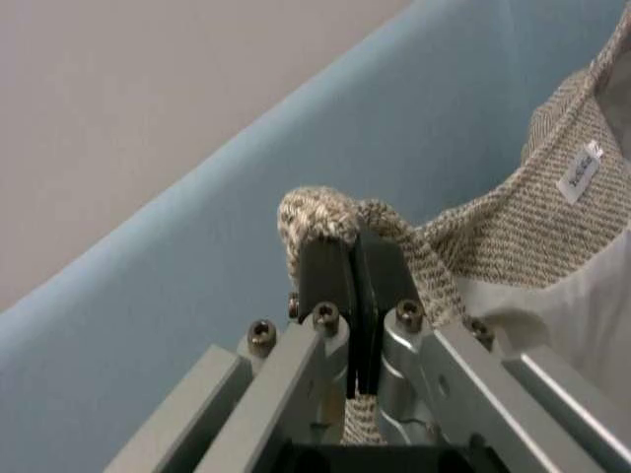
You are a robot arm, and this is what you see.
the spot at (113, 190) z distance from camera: 60.8 cm
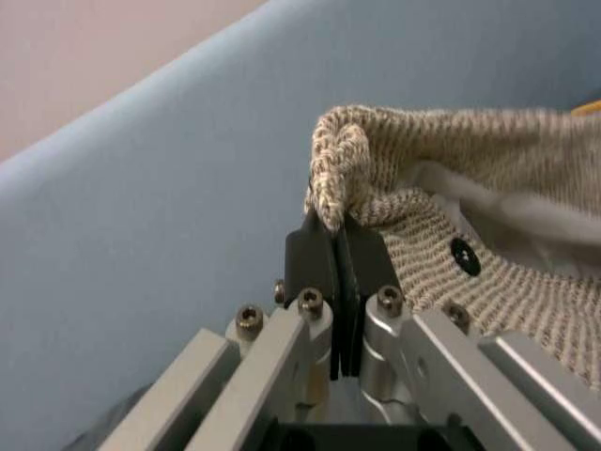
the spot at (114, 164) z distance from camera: 50.7 cm
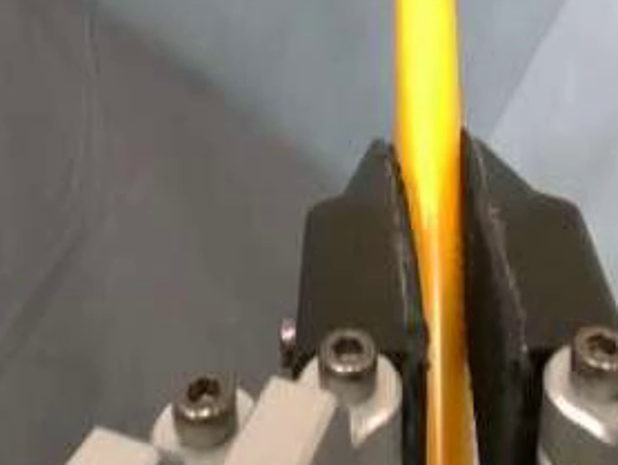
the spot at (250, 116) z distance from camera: 46.8 cm
